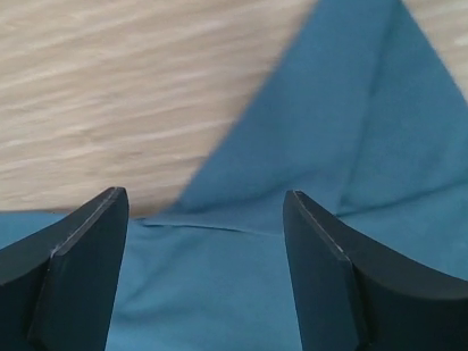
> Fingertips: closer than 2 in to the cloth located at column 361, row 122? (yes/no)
no
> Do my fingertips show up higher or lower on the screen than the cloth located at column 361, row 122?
lower
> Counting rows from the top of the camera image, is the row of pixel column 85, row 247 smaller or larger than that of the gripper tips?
larger
